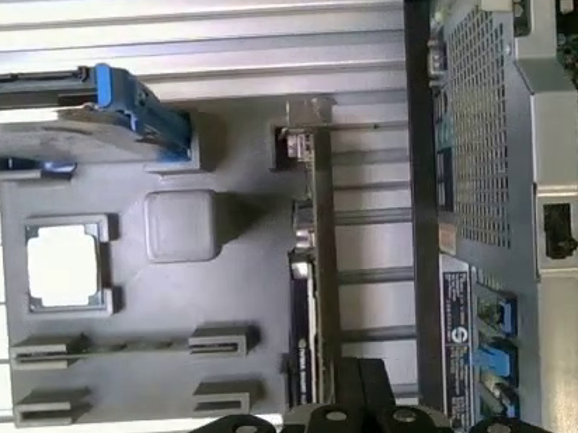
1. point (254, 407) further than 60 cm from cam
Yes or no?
no
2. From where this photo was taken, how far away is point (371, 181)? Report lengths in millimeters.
364 mm, roughly.
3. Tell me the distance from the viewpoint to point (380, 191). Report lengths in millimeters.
Around 364 mm.
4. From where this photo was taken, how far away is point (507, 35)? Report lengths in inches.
It's 8 in away.
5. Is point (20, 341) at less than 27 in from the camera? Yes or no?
yes
